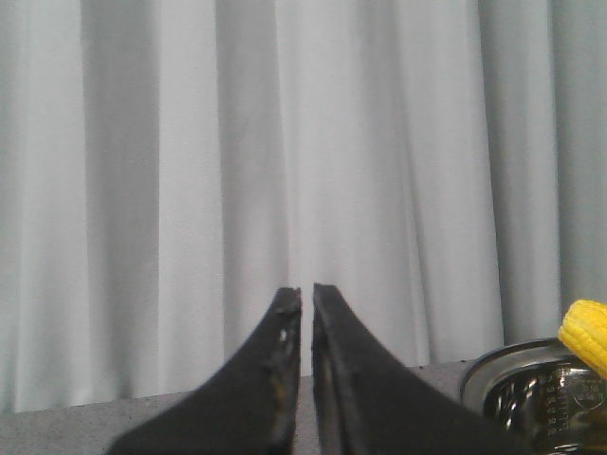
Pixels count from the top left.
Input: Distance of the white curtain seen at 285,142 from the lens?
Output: It's about 66 centimeters away.
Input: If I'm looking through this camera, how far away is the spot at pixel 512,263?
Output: About 71 centimeters.
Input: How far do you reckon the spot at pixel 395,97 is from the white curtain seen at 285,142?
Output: I'd say 17 centimeters.
